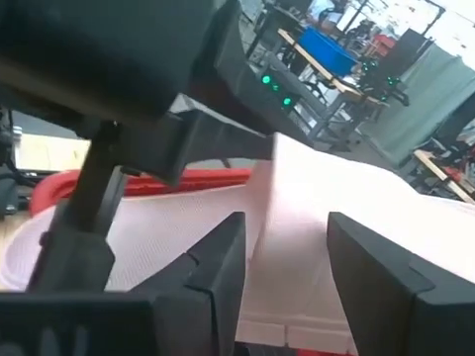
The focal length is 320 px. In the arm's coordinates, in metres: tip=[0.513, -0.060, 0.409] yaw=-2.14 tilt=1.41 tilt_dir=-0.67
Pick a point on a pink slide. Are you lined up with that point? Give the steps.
Pink slide: at (308, 184)
Spot straight below the gripper: (261, 257)
Error right in the image ≈ 0.012 m
Error up in the image ≈ 0.031 m
Image right, in the arm's axes = (cos(yaw), sin(yaw)) = (cos(-2.14), sin(-2.14)) = (-0.539, -0.842)
Image up, in the arm's axes = (-sin(yaw), cos(yaw)) = (0.842, -0.539)
Move = error right × image right + error up × image up = 0.012 × (-0.539, -0.842) + 0.031 × (0.842, -0.539) = (0.020, -0.027) m
Goal = tip + move = (0.513, -0.060) + (0.020, -0.027) = (0.533, -0.087) m
Length of the move = √(0.020² + (-0.027)²) = 0.034 m
Lined up (within 0.02 m)? 0.034 ≥ 0.02, so no
